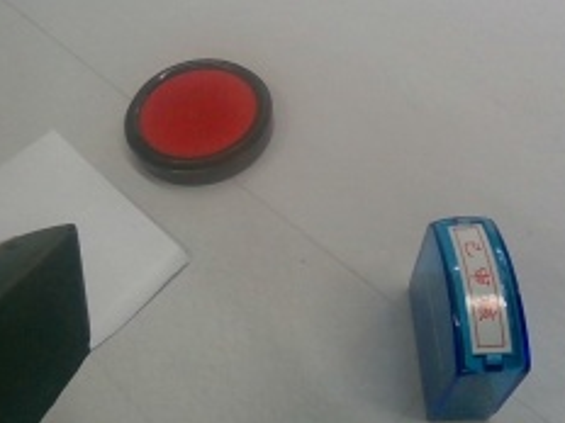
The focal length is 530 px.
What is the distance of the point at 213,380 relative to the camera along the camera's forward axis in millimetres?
193

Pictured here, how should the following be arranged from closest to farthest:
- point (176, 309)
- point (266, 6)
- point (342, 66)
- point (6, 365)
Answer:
point (6, 365), point (176, 309), point (342, 66), point (266, 6)

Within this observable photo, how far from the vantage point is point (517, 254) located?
20.6 cm

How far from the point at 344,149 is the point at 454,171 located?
0.163ft

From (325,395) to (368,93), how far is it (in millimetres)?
146

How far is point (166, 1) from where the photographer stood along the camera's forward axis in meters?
0.31

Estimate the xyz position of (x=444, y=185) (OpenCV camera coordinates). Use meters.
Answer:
(0.070, -0.011, 0.227)

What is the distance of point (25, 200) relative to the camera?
0.24m

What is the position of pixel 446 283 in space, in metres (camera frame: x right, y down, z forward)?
(0.045, 0.020, 0.144)

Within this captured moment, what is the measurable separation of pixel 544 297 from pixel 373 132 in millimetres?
103

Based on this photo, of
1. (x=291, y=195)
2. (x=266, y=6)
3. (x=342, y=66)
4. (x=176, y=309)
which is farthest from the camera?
(x=266, y=6)

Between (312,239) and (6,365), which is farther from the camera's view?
(312,239)

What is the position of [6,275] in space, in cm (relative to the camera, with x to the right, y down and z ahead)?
(-3.7, 0.9, 7.2)

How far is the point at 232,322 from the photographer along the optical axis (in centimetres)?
20.4

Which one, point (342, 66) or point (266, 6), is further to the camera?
point (266, 6)

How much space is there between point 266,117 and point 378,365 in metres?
0.12

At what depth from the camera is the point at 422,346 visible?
182 millimetres

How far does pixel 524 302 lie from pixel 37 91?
10.11 inches

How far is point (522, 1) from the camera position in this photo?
28.5 centimetres

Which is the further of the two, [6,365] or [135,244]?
[135,244]

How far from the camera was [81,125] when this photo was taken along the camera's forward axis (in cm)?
26.7

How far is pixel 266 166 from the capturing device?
0.24m
